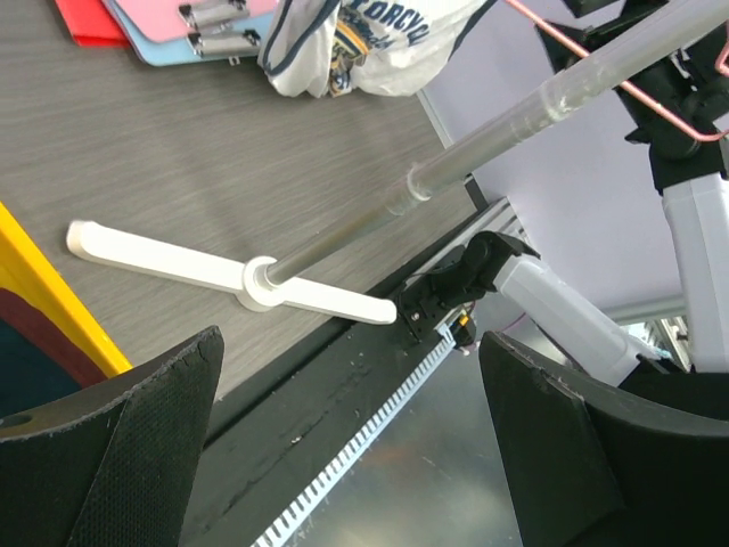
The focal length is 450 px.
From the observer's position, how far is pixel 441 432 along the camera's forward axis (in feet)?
2.034

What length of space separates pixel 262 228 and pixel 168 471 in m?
0.441

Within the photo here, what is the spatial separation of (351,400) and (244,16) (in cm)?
49.3

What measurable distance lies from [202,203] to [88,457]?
1.466 feet

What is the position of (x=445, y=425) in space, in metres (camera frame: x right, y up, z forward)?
(0.113, -0.211, 0.629)

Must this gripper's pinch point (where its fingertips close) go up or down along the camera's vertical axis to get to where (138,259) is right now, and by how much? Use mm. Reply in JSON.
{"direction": "up", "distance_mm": 33}

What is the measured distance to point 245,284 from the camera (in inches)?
18.34

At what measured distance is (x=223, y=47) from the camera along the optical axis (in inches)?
20.37

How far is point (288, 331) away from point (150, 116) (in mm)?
275

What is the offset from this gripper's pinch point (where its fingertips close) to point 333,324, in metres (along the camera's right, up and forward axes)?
(-0.037, -0.042, 0.412)

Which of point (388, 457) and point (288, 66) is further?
point (388, 457)

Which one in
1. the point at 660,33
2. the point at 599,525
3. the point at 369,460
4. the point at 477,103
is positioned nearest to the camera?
the point at 599,525

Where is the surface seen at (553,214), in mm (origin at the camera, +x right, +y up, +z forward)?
(359, 117, 854)

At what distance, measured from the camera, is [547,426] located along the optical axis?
9.6cm

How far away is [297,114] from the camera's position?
604mm

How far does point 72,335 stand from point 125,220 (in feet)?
0.442

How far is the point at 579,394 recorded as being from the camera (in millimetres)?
87

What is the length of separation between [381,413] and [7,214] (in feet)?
1.405

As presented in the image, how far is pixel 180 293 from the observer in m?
0.447

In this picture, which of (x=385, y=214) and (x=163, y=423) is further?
(x=385, y=214)

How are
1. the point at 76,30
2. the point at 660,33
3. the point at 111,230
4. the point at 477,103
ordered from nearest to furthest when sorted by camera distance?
1. the point at 660,33
2. the point at 111,230
3. the point at 76,30
4. the point at 477,103

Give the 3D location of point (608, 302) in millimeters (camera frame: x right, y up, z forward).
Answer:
(475, -52, 868)

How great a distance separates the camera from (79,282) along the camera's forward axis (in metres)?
0.393

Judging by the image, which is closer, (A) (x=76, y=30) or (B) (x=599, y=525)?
(B) (x=599, y=525)

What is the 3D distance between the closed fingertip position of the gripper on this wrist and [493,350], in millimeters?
45

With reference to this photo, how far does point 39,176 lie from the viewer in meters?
0.394

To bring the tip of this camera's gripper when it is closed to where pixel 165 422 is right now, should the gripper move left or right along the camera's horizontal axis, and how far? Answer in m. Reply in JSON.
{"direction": "left", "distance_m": 0.042}
